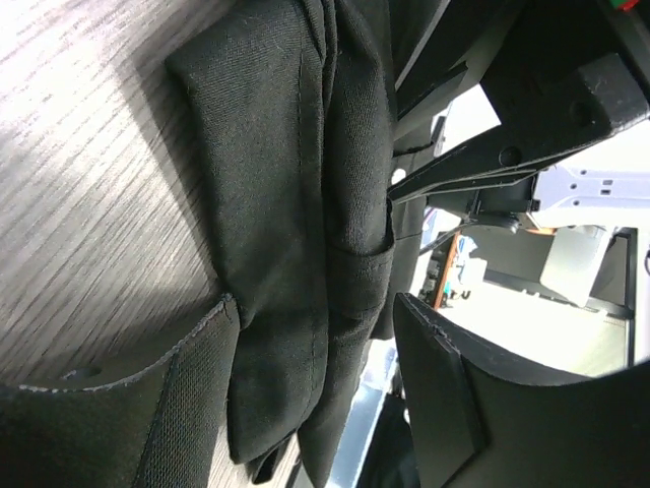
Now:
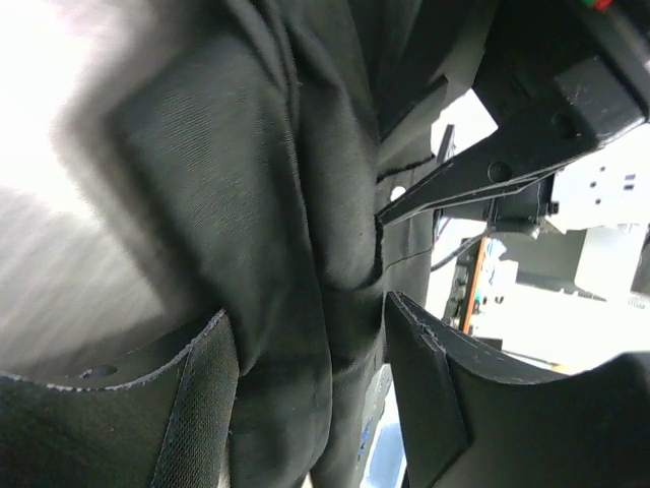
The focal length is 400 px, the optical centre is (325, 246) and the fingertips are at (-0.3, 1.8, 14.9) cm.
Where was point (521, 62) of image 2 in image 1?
[538, 58]
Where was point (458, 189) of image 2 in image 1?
[468, 171]
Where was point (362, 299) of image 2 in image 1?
[375, 265]
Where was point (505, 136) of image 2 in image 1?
[520, 122]
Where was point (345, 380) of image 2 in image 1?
[348, 341]
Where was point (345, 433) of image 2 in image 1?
[341, 392]
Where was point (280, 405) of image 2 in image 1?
[281, 352]
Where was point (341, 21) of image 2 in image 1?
[378, 0]
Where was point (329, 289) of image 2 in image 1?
[343, 251]
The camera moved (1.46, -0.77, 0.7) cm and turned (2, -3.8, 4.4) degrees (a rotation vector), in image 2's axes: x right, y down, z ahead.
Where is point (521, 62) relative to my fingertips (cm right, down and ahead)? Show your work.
Match in image 1: (538, 58)
Lens distortion: small
Without the rotation = (538, 58) rotated by (-2, 3.8, -4.4) degrees = (554, 51)
Disparity in x = 554 - 521 = 33 px
Pixels from centre = 554 - 325 = 229 px
Depth = (focal length × move right - pixels from centre × move ahead) / disparity = (400 × 1.46 - 229 × 0.7) / 33 = (584 - 160.3) / 33 = 423.7 / 33 = 12.8 cm
Right of the camera = (x - centre x) × depth / focal length = (521 - 325) × 12.8 / 400 = 6.3 cm
Down from the camera = (y - centre y) × depth / focal length = (62 - 246) × 12.8 / 400 = -5.9 cm
From the fingertips = (right, down, depth) - fingertips = (6.3, -5.9, 12.8) - (-0.3, 1.8, 14.9) = (6.6, -7.7, -2.1) cm
Between the fingers? no
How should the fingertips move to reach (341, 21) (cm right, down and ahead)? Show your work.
Match in image 1: (378, 0)
Lens distortion: small
Without the rotation = (378, 0) rotated by (-2, 3.8, -4.4) degrees = (385, 12)
Disparity in x = 385 - 341 = 44 px
Pixels from centre = 385 - 325 = 60 px
Depth = (focal length × move right - pixels from centre × move ahead) / disparity = (400 × 1.46 - 60 × 0.7) / 44 = (584 - 42) / 44 = 542 / 44 = 12.3 cm
Right of the camera = (x - centre x) × depth / focal length = (341 - 325) × 12.3 / 400 = 0.5 cm
Down from the camera = (y - centre y) × depth / focal length = (21 - 246) × 12.3 / 400 = -6.9 cm
From the fingertips = (right, down, depth) - fingertips = (0.5, -6.9, 12.3) - (-0.3, 1.8, 14.9) = (0.8, -8.7, -2.6) cm
Between the fingers? no
